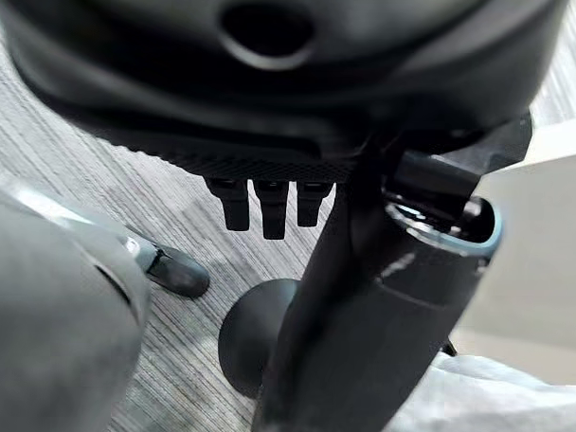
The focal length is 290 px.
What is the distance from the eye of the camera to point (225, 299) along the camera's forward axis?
0.575 m

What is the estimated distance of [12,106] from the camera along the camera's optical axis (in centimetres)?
49.2

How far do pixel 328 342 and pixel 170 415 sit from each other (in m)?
0.627

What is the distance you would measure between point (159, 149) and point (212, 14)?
35 millimetres

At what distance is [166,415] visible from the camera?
550mm

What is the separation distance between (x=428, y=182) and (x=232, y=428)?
0.709 m

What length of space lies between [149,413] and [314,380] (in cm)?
60.9

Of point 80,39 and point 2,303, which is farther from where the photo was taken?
point 2,303

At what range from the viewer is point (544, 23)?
49 mm

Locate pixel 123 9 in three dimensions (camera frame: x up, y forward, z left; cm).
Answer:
(3.1, 4.6, 2.5)

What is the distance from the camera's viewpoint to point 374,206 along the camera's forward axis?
70 mm

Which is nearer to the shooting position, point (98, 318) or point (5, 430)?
point (5, 430)

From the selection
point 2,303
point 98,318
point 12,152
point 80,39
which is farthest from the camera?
point 12,152

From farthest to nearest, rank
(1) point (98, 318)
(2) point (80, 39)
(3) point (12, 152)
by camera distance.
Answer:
(3) point (12, 152)
(1) point (98, 318)
(2) point (80, 39)

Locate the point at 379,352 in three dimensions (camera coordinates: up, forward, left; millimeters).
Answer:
(-41, 82, -27)

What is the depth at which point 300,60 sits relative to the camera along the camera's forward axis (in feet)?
0.169

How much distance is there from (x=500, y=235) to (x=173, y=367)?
623 mm

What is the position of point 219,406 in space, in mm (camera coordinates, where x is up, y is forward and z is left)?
(-391, 579, 140)

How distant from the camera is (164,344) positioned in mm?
545

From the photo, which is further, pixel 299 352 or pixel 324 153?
pixel 299 352

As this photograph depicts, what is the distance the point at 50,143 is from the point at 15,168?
2.59 inches

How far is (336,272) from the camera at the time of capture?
0.265 feet

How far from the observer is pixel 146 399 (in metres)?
0.538
